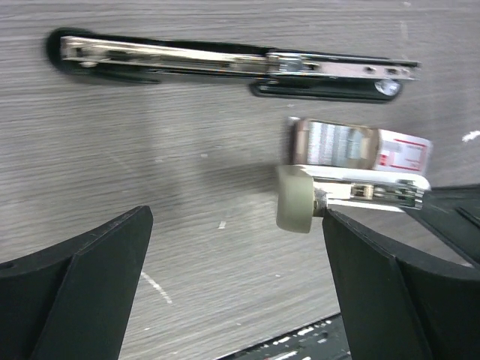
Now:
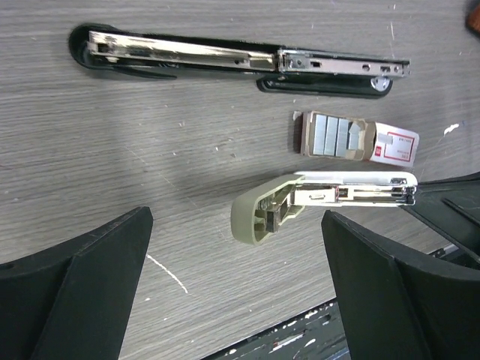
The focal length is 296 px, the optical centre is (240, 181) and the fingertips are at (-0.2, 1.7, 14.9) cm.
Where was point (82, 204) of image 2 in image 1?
[62, 210]
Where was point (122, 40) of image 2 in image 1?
[99, 44]
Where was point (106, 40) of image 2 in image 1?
[81, 44]
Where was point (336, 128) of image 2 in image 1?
[334, 136]
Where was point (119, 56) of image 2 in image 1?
[97, 61]
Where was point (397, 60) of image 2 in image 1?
[404, 62]
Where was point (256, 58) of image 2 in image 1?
[246, 61]
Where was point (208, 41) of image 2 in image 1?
[192, 44]
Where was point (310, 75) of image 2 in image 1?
[306, 79]
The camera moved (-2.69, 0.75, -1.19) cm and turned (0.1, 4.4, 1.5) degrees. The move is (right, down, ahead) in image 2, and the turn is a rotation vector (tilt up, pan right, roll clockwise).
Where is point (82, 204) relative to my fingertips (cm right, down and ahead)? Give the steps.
Same point in image 1: (62, 210)
Lens distortion: small
Without the rotation = (62, 210) rotated by (-0.1, -4.4, -1.5) degrees = (30, 217)
Parallax in x = 30 - 82 = -52 px
Pixels from centre = 30 - 240 = -210 px
Depth = (focal length * move right - pixels from centre * move ahead) / parallax = (296 * (-2.69) - (-210) * (-1.19)) / (-52) = (-796.24 - 249.9) / (-52) = -1046.14 / (-52) = 20.1 cm
Right of the camera = (x - centre x) * depth / focal length = (82 - 240) * 20.1 / 296 = -10.7 cm
Down from the camera = (y - centre y) * depth / focal length = (204 - 181) * 20.1 / 296 = 1.6 cm
Offset = (right, down, depth) - fingertips = (-10.7, 1.6, 20.1) - (-0.2, 1.7, 14.9) = (-10.5, -0.1, 5.2) cm
Between the fingers? no
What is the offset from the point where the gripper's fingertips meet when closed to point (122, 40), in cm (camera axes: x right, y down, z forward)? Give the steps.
Same point in image 1: (99, 44)
Lens distortion: small
Without the rotation = (99, 44) rotated by (-0.1, -4.4, -1.5) degrees = (66, 43)
Parallax in x = 66 - 122 = -56 px
Pixels from centre = 66 - 240 = -174 px
Depth = (focal length * move right - pixels from centre * move ahead) / parallax = (296 * (-2.69) - (-174) * (-1.19)) / (-56) = (-796.24 - 207.06) / (-56) = -1003.3 / (-56) = 17.9 cm
Right of the camera: about -7.2 cm
Down from the camera: about -8.7 cm
Offset = (right, down, depth) - fingertips = (-7.2, -8.7, 17.9) - (-0.2, 1.7, 14.9) = (-7.0, -10.4, 3.0) cm
Between the fingers? no
